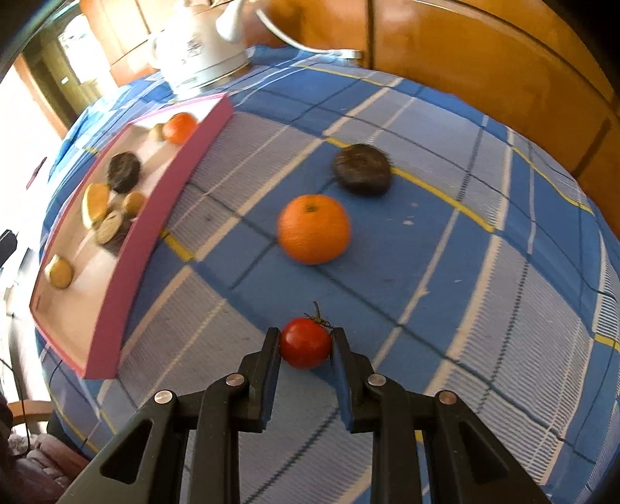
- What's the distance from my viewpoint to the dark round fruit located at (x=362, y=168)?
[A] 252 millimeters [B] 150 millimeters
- B
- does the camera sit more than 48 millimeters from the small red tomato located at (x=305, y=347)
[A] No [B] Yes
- B
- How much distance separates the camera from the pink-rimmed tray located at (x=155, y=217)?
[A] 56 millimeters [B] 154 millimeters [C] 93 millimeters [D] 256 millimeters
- B
